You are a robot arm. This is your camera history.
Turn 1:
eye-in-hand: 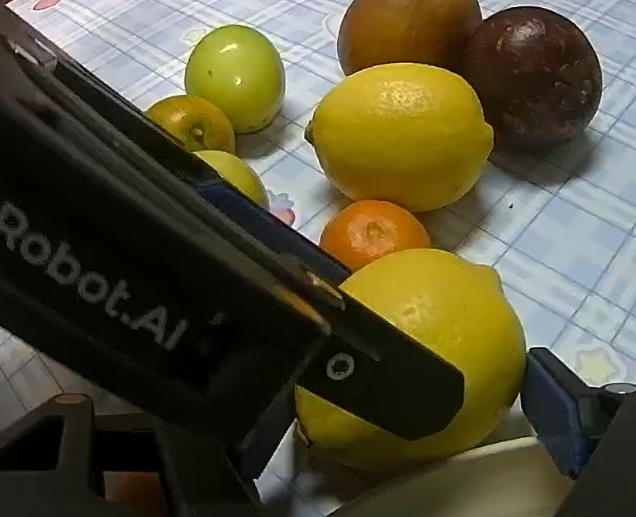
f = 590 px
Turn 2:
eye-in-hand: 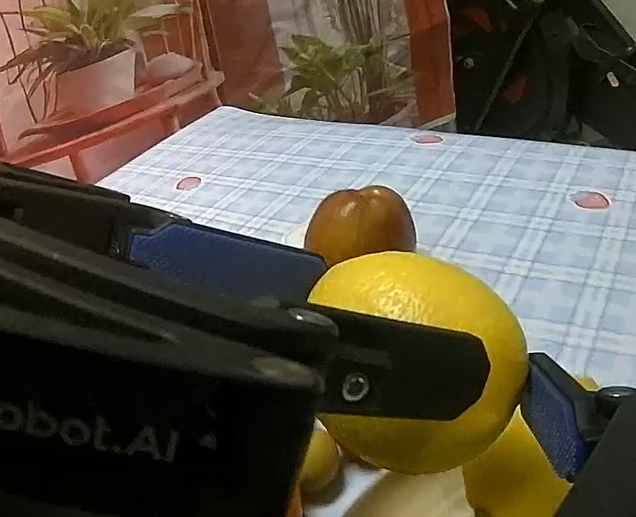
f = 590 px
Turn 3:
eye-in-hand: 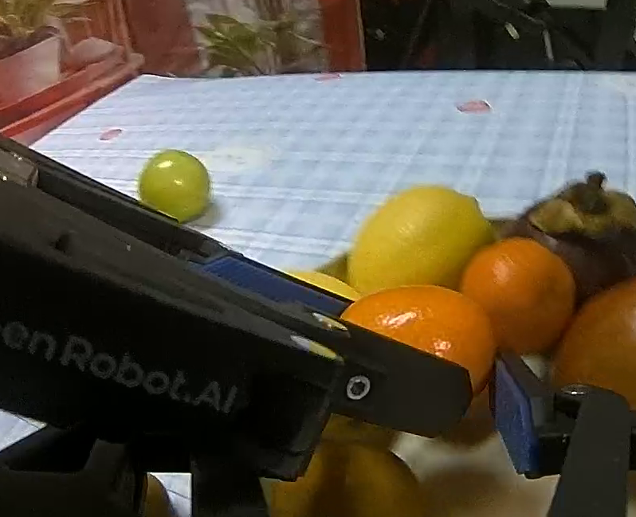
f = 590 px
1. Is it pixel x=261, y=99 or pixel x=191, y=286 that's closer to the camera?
pixel x=191, y=286
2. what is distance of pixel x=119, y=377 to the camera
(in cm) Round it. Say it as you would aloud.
seven centimetres
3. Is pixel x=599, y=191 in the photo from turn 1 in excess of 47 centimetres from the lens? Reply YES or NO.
NO
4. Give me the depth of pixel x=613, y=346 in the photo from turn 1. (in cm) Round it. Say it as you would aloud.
eighteen centimetres
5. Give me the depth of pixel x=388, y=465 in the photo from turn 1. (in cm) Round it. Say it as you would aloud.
thirteen centimetres
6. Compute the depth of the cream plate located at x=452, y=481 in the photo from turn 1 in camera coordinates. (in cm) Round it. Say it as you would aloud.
thirteen centimetres
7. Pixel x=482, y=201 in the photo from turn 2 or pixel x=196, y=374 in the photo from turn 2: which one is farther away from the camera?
pixel x=482, y=201 in the photo from turn 2
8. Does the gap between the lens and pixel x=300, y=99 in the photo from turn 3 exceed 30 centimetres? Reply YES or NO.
YES
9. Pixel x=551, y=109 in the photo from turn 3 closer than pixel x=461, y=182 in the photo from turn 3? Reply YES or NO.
NO
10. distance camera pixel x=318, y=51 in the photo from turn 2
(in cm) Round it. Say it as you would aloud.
one hundred nine centimetres
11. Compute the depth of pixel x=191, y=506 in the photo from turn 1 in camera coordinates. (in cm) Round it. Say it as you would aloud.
seven centimetres
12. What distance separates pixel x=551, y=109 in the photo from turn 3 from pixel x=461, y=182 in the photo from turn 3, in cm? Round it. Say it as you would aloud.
twelve centimetres
